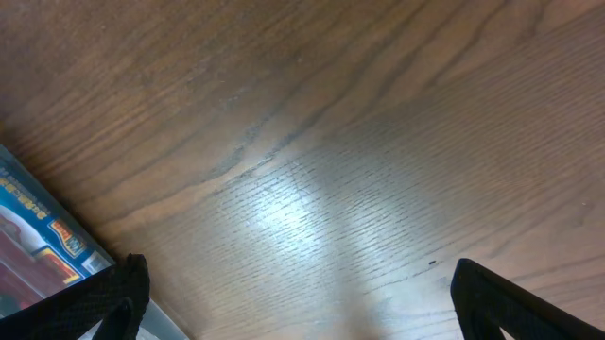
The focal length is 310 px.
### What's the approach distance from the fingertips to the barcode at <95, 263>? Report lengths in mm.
Only counting the approach direction, the barcode at <95, 263> is forward of the fingertip plane by 129 millimetres.

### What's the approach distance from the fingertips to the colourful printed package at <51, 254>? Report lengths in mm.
Only counting the approach direction, the colourful printed package at <51, 254> is forward of the fingertip plane by 119 millimetres.

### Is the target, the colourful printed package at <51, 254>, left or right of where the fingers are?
To bring the tool in line with the colourful printed package at <51, 254>, nudge it left.

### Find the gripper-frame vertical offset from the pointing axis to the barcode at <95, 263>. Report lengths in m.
In the end effector's frame, the vertical correction needed to align with the barcode at <95, 263> is 0.110 metres down.

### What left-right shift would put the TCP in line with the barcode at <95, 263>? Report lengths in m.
The lateral offset of the barcode at <95, 263> from the gripper fingertips is 0.174 metres left.

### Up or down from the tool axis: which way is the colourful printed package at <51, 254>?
To aim directly at the colourful printed package at <51, 254>, the end effector must shift, in its own frame, down.

